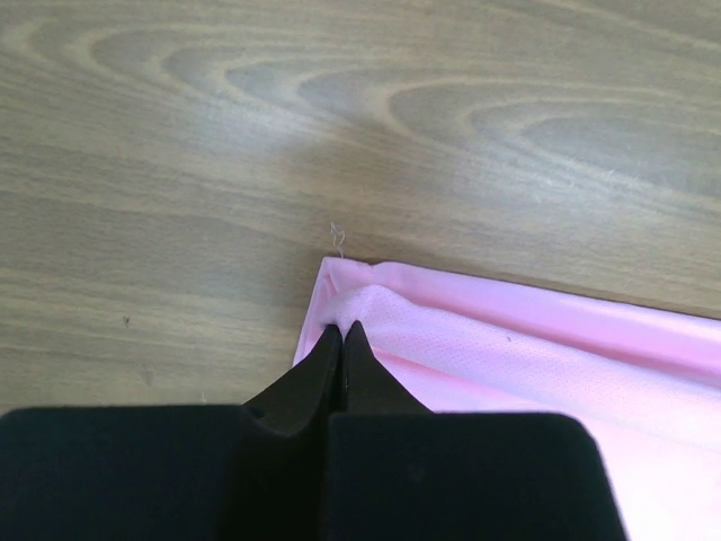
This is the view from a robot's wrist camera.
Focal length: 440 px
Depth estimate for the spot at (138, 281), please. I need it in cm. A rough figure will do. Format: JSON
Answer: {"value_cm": 18}
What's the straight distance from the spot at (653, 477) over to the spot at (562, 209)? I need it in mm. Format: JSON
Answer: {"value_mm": 153}
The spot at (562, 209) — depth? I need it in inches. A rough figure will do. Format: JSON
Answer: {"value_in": 7}
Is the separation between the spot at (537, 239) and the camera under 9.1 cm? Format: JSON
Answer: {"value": false}
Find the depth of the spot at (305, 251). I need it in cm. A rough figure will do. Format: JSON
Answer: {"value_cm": 19}
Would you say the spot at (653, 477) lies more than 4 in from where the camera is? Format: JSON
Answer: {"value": true}
